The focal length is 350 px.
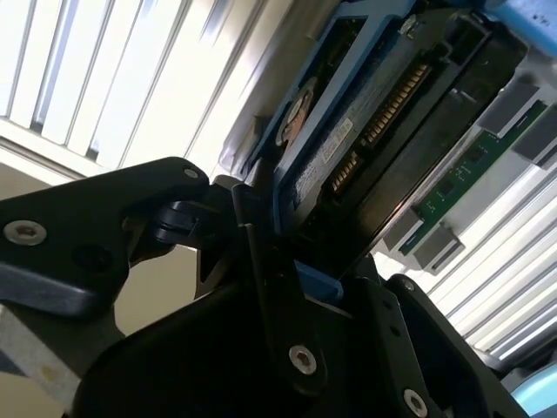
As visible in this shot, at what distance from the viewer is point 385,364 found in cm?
7.5

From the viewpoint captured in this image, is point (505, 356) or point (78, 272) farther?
point (505, 356)

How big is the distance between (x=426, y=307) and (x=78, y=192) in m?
0.10

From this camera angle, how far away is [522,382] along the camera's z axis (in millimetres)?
346

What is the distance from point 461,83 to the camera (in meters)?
0.09

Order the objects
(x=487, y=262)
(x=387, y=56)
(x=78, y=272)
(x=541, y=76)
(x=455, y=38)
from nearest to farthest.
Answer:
(x=78, y=272) < (x=455, y=38) < (x=387, y=56) < (x=541, y=76) < (x=487, y=262)

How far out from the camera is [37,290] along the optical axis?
0.199ft

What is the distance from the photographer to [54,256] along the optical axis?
64mm

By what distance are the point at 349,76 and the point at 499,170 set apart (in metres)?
0.19

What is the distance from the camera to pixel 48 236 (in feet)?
0.22

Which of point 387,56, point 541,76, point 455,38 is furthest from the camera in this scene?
point 541,76

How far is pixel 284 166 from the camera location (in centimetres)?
14.6

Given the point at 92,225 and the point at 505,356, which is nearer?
the point at 92,225

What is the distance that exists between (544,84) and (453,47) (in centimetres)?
19.4

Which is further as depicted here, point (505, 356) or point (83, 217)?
point (505, 356)

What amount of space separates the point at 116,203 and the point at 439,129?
0.278ft

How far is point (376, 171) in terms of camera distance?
10.1 centimetres

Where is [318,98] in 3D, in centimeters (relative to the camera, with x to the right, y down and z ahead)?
(1.9, -5.0, 15.9)

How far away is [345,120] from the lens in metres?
0.12

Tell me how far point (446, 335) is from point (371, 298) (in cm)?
2.6

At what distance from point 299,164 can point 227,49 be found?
12.7 centimetres

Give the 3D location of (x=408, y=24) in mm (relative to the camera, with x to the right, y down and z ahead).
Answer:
(41, -57, 107)

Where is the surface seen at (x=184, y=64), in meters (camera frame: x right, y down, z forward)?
(-0.062, -0.095, 0.228)
